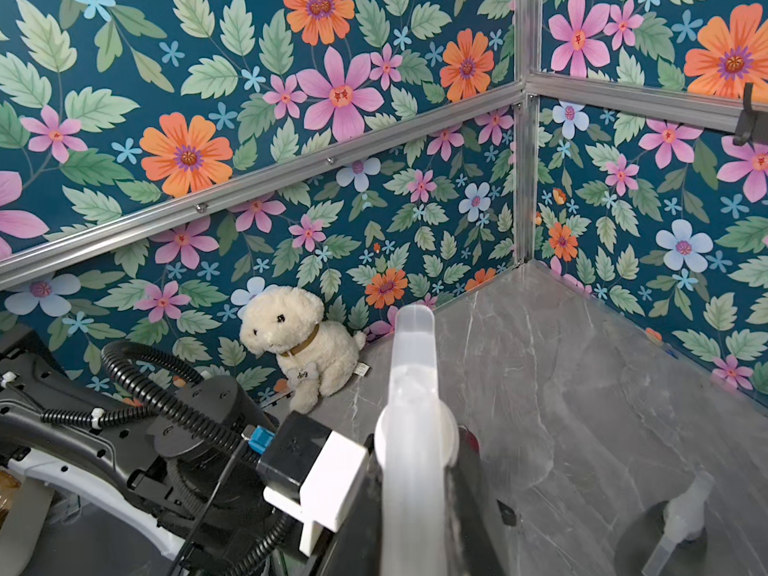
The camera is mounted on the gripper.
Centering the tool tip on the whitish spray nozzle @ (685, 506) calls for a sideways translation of 0.260 m right.
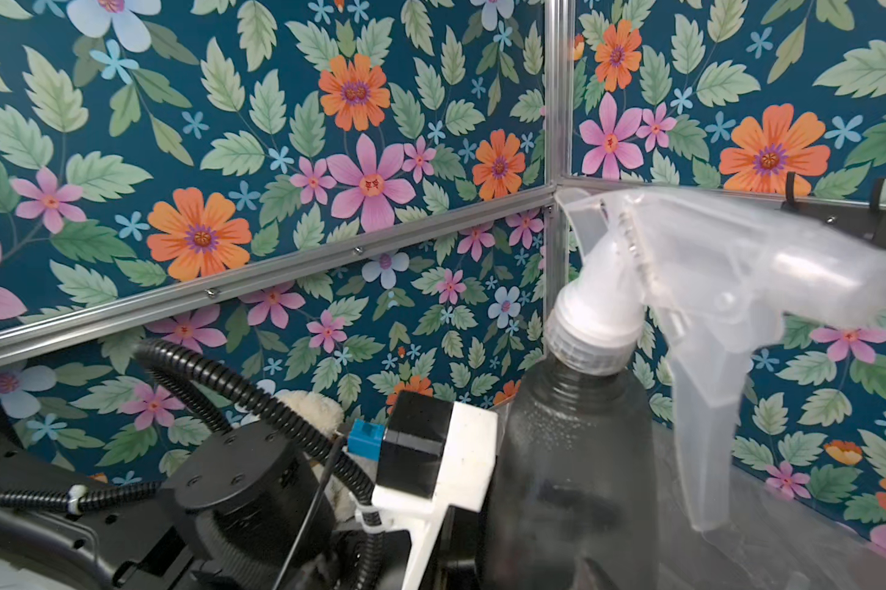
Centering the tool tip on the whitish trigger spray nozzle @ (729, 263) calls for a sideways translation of 0.062 m right.
